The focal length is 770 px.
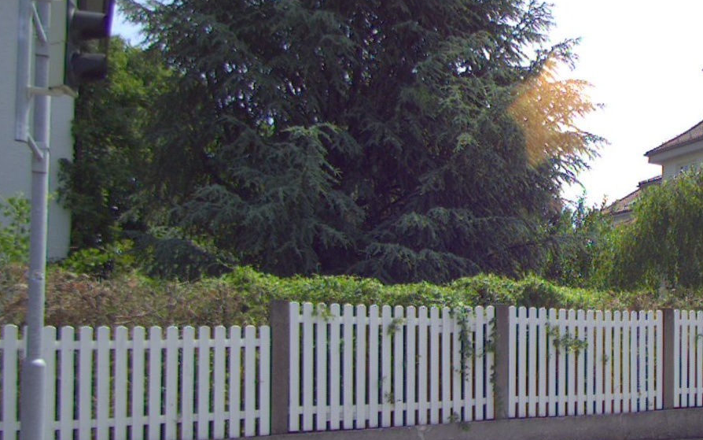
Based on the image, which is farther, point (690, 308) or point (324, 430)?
point (690, 308)

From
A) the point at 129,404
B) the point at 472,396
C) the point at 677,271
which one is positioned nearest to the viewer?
the point at 129,404

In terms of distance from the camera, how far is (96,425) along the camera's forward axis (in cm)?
708

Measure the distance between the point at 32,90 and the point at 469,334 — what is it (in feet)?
14.9

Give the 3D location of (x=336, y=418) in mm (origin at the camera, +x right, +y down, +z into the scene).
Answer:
(-165, 1947, 7974)

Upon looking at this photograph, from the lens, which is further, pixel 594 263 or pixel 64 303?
pixel 594 263

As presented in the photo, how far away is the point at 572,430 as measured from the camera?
8.51 m

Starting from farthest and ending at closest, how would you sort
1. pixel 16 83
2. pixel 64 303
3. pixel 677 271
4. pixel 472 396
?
pixel 677 271 > pixel 472 396 > pixel 64 303 > pixel 16 83

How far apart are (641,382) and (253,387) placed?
4.86m

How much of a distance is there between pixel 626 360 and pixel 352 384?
3.53 metres

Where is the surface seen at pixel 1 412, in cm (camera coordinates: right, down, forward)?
(-280, 154, 691)

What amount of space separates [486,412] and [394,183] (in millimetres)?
8572

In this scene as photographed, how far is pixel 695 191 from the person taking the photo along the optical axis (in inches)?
482

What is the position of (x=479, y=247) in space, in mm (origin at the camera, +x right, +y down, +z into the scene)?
(2305, 457, 14002)

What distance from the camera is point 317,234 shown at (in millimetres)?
13195

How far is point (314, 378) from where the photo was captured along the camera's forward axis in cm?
775

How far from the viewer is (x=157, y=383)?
7.79m

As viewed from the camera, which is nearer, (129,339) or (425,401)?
(129,339)

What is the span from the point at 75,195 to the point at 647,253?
8.95 meters

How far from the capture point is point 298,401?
25.1 ft

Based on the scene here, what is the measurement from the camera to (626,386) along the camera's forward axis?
894 cm

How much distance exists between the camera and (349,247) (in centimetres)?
1420

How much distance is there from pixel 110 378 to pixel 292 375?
1567mm
